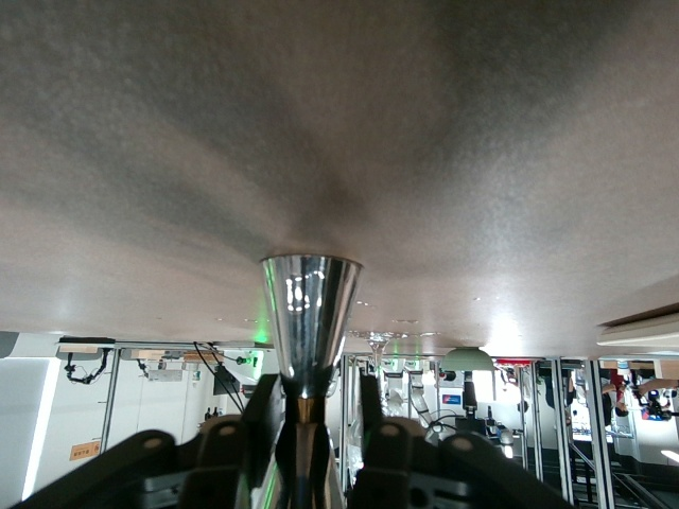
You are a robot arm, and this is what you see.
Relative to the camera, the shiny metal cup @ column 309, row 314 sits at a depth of 14.1 cm.
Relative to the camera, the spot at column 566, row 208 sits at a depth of 9.1 cm.
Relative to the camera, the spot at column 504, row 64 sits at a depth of 4.8 cm.
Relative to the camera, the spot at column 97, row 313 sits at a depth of 37.3 cm.
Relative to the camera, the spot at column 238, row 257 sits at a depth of 14.4 cm.
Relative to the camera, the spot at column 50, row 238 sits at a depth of 12.5 cm.
